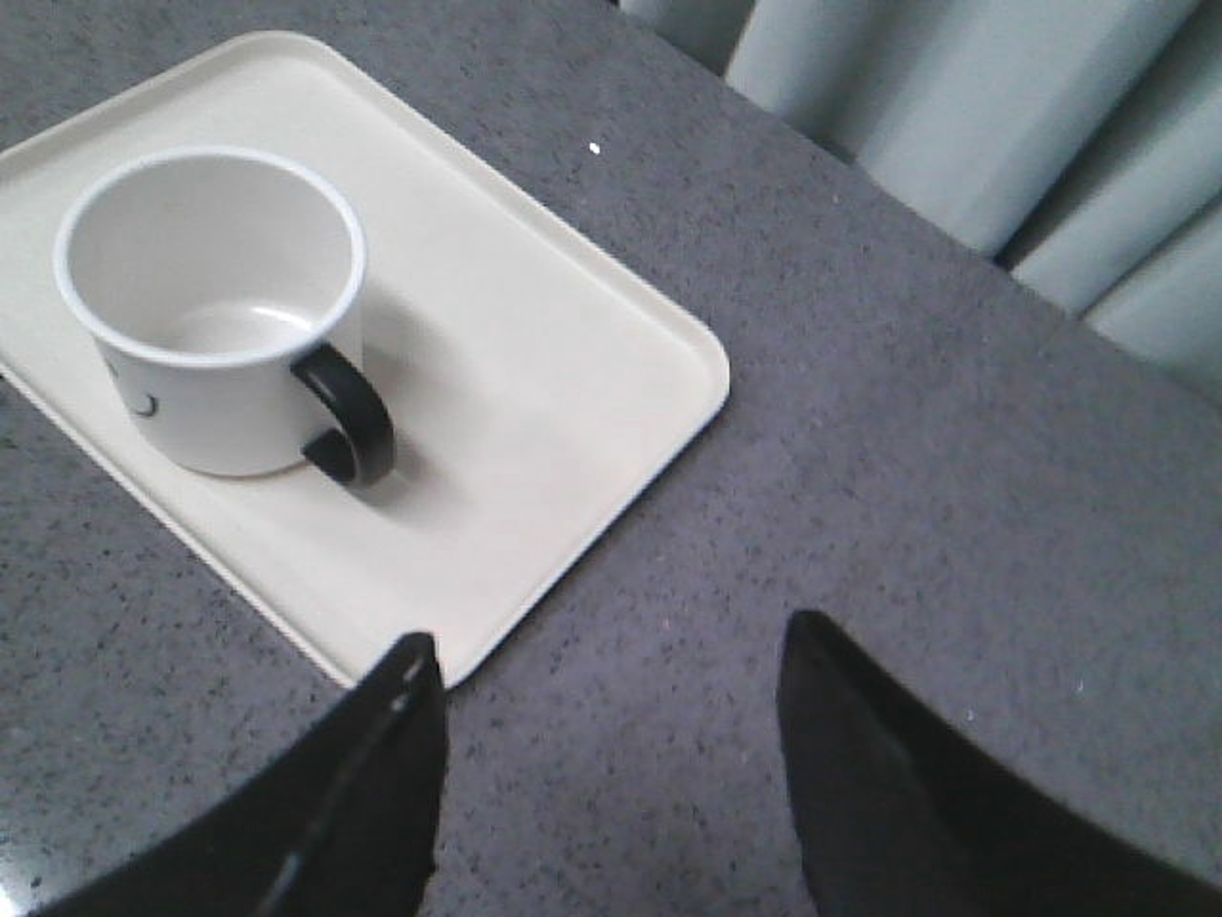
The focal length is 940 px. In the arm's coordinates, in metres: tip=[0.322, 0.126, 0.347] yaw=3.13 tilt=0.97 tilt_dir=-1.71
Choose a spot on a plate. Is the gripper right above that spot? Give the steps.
Plate: pixel (575, 363)
Spot straight below the gripper: below the image
Error right in the image ≈ 0.020 m
Error up in the image ≈ 0.221 m
Image right, in the arm's axes = (cos(yaw), sin(yaw)) = (cos(3.13), sin(3.13)) = (-1.000, 0.012)
Image up, in the arm's axes = (-sin(yaw), cos(yaw)) = (-0.012, -1.000)
Move = error right · image right + error up · image up = 0.020 · (-1.000, 0.012) + 0.221 · (-0.012, -1.000) = (-0.023, -0.221) m
New position = tip + move = (0.322, 0.126) + (-0.023, -0.221) = (0.299, -0.095) m
Length of the move = √((-0.023)² + (-0.221)²) = 0.222 m
Lined up (within 0.02 m)? 0.222 ≥ 0.02, so no
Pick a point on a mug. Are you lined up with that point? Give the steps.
Mug: pixel (207, 304)
Spot straight below the gripper: below the image
Error right in the image ≈ -0.132 m
Error up in the image ≈ 0.220 m
Image right, in the arm's axes = (cos(yaw), sin(yaw)) = (cos(3.13), sin(3.13)) = (-1.000, 0.012)
Image up, in the arm's axes = (-sin(yaw), cos(yaw)) = (-0.012, -1.000)
Move = error right · image right + error up · image up = -0.132 · (-1.000, 0.012) + 0.220 · (-0.012, -1.000) = (0.129, -0.222) m
New position = tip + move = (0.322, 0.126) + (0.129, -0.222) = (0.451, -0.096) m
Length of the move = √(0.129² + (-0.222)²) = 0.257 m
Lined up (within 0.02 m)? 0.257 ≥ 0.02, so no
